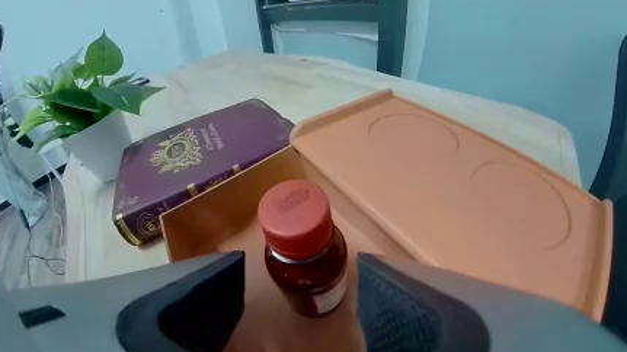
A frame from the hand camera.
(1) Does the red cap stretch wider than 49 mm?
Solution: Nope
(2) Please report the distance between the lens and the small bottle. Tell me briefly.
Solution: The small bottle is at a depth of 85 mm.
